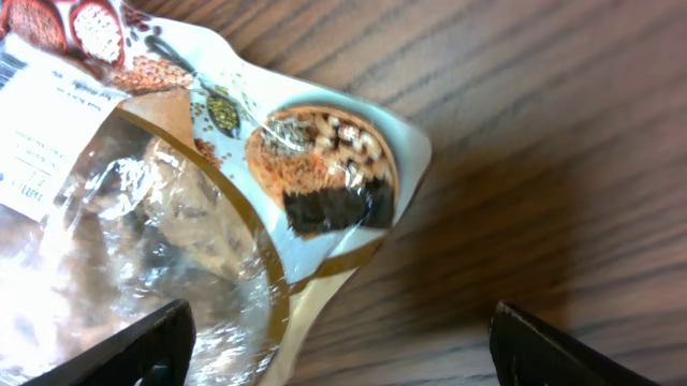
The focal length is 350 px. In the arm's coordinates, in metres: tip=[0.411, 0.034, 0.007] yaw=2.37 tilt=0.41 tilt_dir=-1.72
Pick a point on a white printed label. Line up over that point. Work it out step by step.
White printed label: pixel (58, 105)
Spot straight below the gripper: (354, 293)
Error right in the picture ~ -0.084 m
Error up in the picture ~ 0.059 m
Picture right, in the arm's axes = (cos(yaw), sin(yaw)) = (cos(2.37), sin(2.37)) = (-0.717, 0.697)
Picture up, in the arm's axes = (-sin(yaw), cos(yaw)) = (-0.697, -0.717)
Move = error right * picture right + error up * picture up = -0.084 * (-0.717, 0.697) + 0.059 * (-0.697, -0.717) = (0.019, -0.101) m
Target = tip + move = (0.411, 0.034) + (0.019, -0.101) = (0.430, -0.067) m
Length of the move = sqrt(0.019**2 + (-0.101)**2) = 0.103 m
Already lined up (within 0.02 m)? 0.103 >= 0.02, so no
